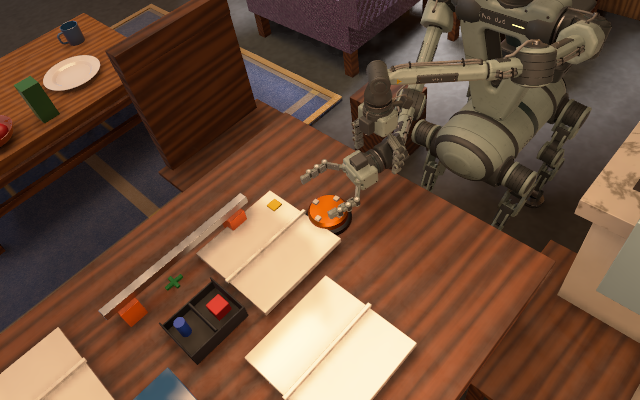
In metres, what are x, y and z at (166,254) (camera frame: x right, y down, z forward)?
(-0.367, 0.130, 1.193)

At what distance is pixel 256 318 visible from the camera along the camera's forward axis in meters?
1.147

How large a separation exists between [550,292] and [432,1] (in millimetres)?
917

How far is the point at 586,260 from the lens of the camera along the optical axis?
1.221m

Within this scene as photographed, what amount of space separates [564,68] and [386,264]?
3.240 ft

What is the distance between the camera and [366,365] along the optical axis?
3.350 feet

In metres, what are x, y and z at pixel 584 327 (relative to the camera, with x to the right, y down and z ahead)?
(0.701, 0.338, 1.322)

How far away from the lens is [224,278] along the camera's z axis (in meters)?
1.203

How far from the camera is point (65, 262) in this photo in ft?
7.460

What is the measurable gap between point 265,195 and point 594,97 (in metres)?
2.033

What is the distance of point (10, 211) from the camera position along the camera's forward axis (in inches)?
99.45

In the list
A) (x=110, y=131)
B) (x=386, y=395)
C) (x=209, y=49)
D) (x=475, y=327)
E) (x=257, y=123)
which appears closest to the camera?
(x=386, y=395)

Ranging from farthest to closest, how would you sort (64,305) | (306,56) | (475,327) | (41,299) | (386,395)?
(306,56) → (41,299) → (64,305) → (475,327) → (386,395)

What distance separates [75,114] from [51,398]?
153.6cm

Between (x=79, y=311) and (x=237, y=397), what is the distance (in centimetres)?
47.4

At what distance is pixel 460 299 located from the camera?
1.114 metres

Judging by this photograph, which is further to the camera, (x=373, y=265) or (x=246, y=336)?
(x=373, y=265)

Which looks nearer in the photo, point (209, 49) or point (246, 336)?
point (246, 336)

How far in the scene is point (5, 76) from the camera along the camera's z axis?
8.280 feet

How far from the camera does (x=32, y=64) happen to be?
256.4 centimetres

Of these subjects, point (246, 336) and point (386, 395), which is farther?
point (246, 336)

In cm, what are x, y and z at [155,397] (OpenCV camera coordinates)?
(-28.8, 34.6, 87.5)

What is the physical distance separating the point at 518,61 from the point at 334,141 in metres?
0.581
